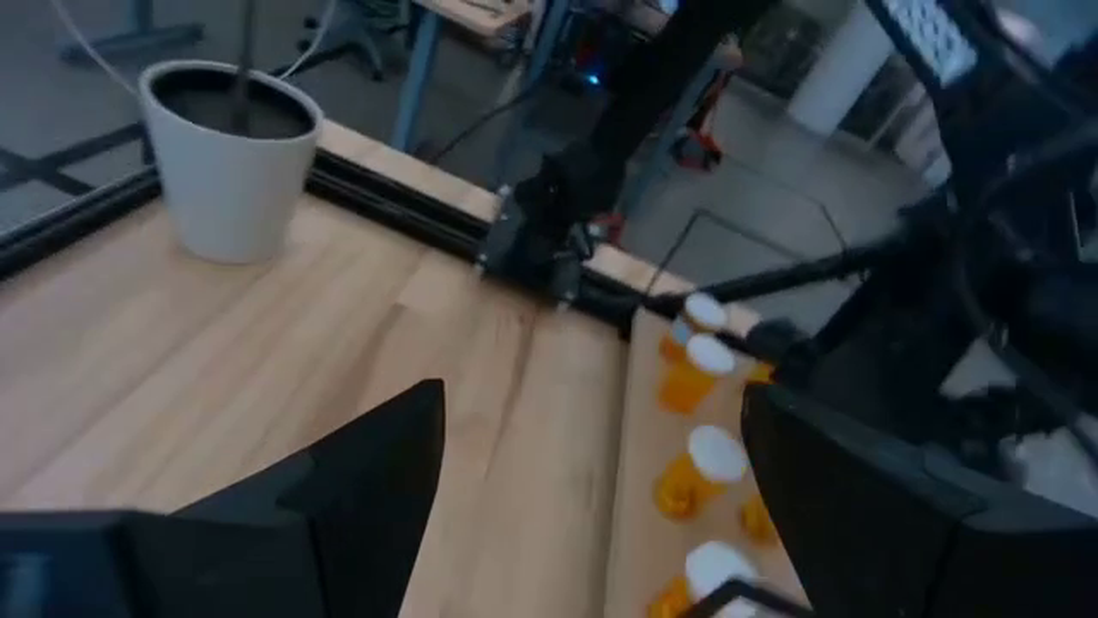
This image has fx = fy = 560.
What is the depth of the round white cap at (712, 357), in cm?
50.5
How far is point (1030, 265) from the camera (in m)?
0.296
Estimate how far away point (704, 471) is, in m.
0.397
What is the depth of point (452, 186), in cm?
78.6
